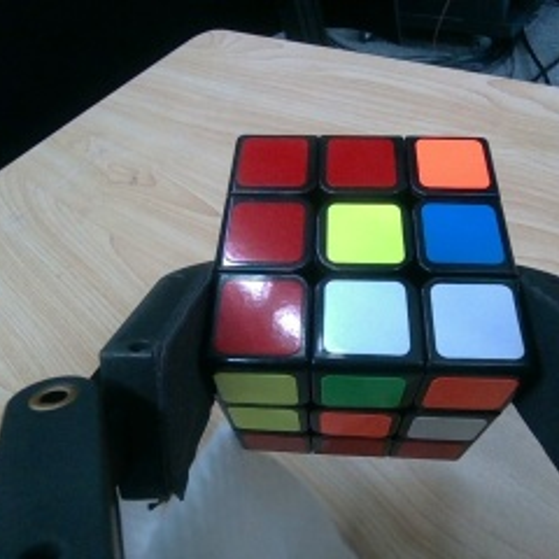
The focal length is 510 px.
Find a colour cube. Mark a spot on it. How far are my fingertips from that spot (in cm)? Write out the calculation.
Where the fingertips would meet: at (349, 308), depth ~ 11.2 cm
Colour cube: at (369, 355), depth ~ 7.4 cm
Forward = object depth - fingertip depth = 7.4 - 11.2 = -3.8 cm
Right of the fingertips ~ 0.0 cm
Down from the fingertips ~ 0.5 cm
Total distance = sqrt(forward**2 + right**2 + down**2) = sqrt((-3.8)**2 + 0.0**2 + 0.5**2) = 3.8 cm
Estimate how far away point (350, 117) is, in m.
0.358
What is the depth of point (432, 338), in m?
0.075
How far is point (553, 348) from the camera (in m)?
0.073
